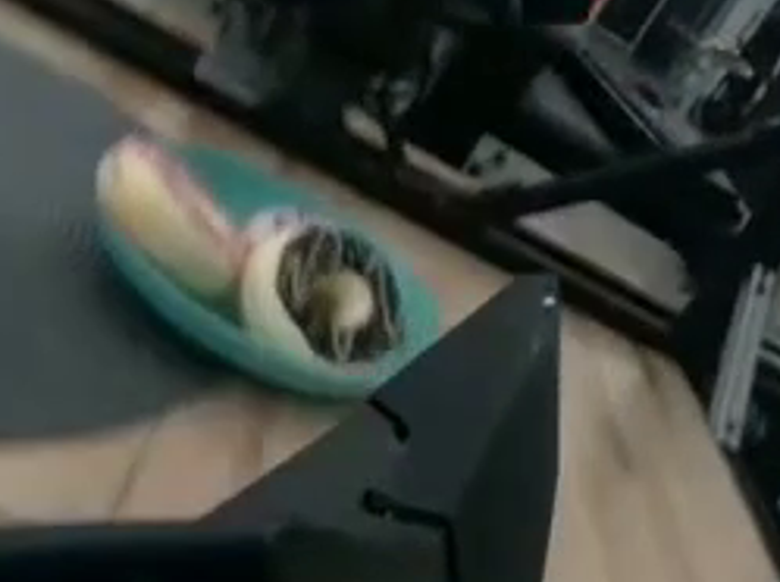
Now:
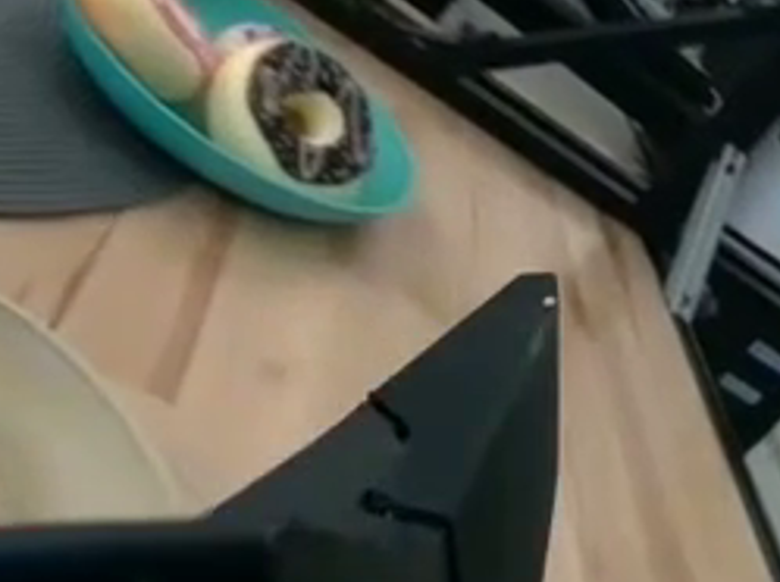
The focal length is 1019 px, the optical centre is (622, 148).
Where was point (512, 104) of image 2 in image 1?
[541, 248]
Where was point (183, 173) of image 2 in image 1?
[220, 369]
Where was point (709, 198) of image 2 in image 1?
[743, 320]
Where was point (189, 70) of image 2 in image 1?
[220, 267]
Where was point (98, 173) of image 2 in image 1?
[137, 380]
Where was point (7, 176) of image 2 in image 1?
[51, 398]
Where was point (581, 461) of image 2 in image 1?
out of view
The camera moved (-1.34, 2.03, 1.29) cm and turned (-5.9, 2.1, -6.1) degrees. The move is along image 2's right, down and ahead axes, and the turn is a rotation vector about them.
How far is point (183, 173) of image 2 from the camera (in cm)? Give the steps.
Match in image 1: (220, 369)
Lens distortion: small
Corrected for the turn = (220, 369) rotated by (5.9, -2.1, 6.1) degrees = (167, 218)
Disparity in y = 218 − 173 = 45 px
Pixels from centre = 218 − 148 = 70 px
Depth = (focal length × move down − pixels from centre × move ahead) / disparity = (1019 × 2.03 − 70 × 1.29) / 45 = (2068.57 − 90.3) / 45 = 1978.27 / 45 = 44.0 cm
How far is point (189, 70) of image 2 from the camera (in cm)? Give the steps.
Match in image 1: (220, 267)
Lens distortion: small
Corrected for the turn = (220, 267) rotated by (5.9, -2.1, 6.1) degrees = (173, 117)
Disparity in y = 117 − 70 = 47 px
Pixels from centre = 117 − 148 = -31 px
Depth = (focal length × move down − pixels from centre × move ahead) / disparity = (1019 × 2.03 − (-31) × 1.29) / 47 = (2068.57 − (-39.99)) / 47 = 2108.56 / 47 = 44.9 cm
